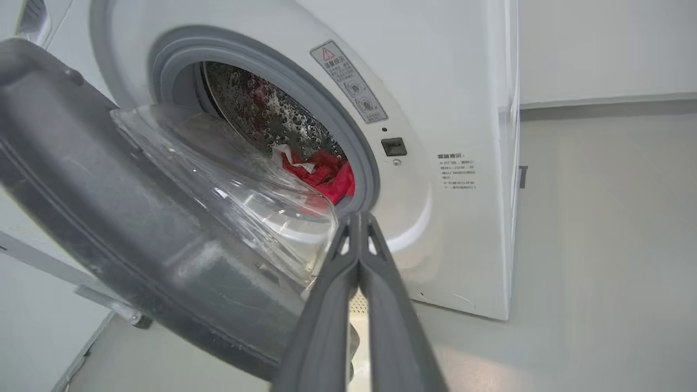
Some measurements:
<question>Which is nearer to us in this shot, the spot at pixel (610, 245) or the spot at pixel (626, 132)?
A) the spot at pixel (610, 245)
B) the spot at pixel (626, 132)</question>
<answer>A</answer>
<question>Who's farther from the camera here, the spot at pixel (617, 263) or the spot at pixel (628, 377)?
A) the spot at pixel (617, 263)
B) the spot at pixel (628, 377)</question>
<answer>A</answer>
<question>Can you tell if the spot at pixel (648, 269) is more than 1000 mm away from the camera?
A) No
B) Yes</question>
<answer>A</answer>
